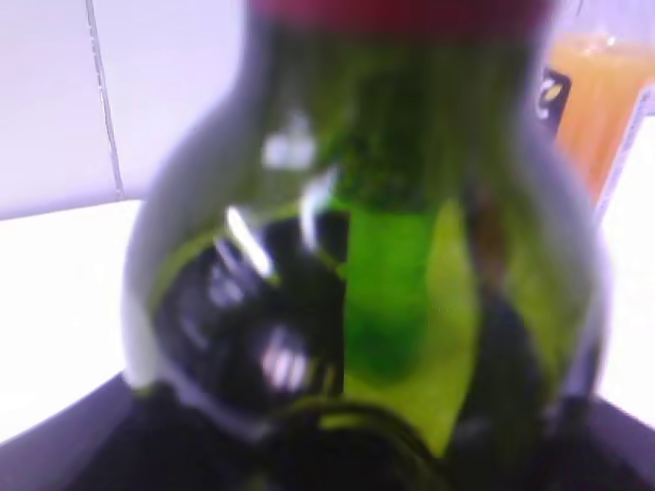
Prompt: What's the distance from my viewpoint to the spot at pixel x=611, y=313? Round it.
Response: 0.28 meters.

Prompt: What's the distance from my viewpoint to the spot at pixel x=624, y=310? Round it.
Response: 0.29 meters.

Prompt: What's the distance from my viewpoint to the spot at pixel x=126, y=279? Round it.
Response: 0.29 meters.

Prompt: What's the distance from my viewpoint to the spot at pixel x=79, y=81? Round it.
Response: 0.35 meters.

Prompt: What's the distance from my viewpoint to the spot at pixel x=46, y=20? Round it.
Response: 0.32 meters.

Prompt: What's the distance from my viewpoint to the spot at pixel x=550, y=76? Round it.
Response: 0.25 meters.

